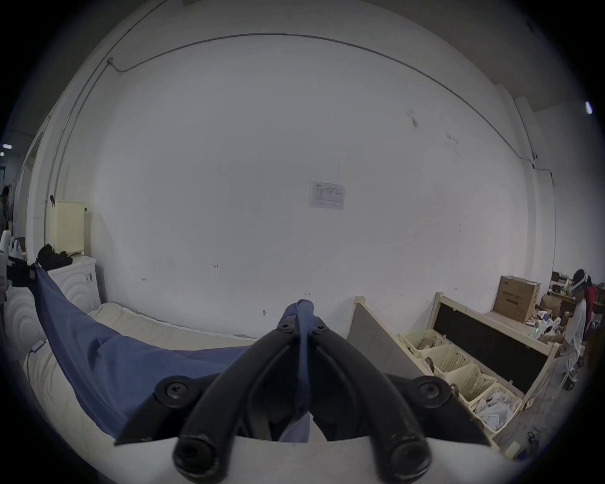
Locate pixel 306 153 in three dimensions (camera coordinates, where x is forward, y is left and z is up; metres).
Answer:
(1.055, -0.027, 0.563)

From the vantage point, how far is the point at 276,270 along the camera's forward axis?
1.097m

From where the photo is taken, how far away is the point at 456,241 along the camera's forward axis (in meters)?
1.252

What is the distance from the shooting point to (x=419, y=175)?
1.158 m

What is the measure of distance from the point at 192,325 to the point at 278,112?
1615 millimetres

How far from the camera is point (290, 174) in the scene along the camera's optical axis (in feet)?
3.470

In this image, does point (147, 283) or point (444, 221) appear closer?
point (147, 283)

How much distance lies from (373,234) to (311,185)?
525 mm

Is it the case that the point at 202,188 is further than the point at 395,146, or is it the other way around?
the point at 395,146

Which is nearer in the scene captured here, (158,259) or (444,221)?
(158,259)

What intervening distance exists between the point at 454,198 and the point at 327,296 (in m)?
1.442

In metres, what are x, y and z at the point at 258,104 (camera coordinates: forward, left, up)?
(0.982, 0.308, 0.958)

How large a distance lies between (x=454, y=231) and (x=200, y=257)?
2.061 meters

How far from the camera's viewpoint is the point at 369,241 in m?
1.147

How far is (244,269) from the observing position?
107.3 centimetres

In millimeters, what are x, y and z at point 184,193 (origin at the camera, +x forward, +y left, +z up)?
(982, 775, 319)

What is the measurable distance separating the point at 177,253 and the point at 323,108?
4.659 feet

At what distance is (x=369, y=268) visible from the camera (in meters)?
1.162

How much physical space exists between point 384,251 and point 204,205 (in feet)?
4.068

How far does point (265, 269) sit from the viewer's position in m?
1.089

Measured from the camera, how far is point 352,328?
1.039m
